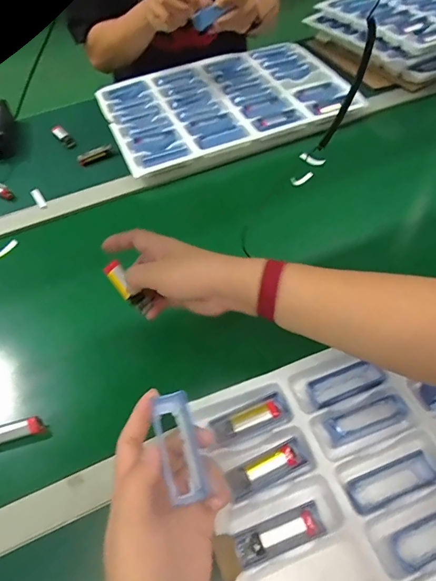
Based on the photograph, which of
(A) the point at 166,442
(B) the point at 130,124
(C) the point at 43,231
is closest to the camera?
(A) the point at 166,442

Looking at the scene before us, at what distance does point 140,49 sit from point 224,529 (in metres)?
0.894

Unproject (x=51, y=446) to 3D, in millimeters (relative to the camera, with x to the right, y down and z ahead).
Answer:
(-214, 201, 536)

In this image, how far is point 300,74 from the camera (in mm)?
861

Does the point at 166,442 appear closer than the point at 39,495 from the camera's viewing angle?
Yes

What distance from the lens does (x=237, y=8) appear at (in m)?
0.742

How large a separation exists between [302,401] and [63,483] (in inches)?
10.13

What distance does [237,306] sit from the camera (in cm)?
41.0

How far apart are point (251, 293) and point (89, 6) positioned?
0.829 meters

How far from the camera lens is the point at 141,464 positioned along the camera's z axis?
0.286 metres

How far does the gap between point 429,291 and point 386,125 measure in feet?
1.928

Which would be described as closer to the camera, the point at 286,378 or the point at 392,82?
the point at 286,378

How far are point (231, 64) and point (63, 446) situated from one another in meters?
0.813

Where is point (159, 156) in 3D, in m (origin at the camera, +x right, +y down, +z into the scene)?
(-0.100, -0.228, 0.710)

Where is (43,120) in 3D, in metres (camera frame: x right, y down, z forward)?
(-0.357, -0.349, 0.853)

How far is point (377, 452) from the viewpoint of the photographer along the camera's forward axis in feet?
1.325

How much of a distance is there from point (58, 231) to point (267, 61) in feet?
1.917

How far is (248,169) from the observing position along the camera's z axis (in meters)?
0.728

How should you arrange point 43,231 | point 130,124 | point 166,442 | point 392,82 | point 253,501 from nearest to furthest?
point 166,442 → point 253,501 → point 43,231 → point 130,124 → point 392,82

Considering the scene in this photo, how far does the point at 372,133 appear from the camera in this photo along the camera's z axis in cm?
81.0

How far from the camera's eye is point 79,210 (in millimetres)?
683

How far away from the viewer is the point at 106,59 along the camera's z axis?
3.083 ft

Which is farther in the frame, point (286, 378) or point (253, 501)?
point (286, 378)
